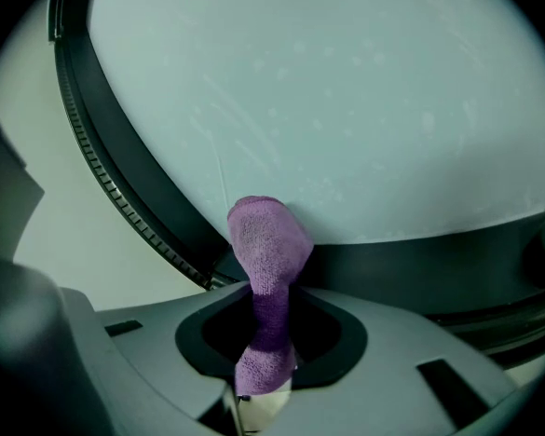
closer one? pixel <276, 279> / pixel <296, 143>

pixel <296, 143>

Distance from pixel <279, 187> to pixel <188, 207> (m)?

0.182 m

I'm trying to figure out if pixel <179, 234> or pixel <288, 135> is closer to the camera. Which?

pixel <288, 135>

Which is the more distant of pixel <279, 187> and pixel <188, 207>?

pixel <188, 207>

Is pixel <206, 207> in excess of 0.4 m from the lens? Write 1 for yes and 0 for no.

0

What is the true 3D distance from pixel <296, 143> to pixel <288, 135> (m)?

0.006 m

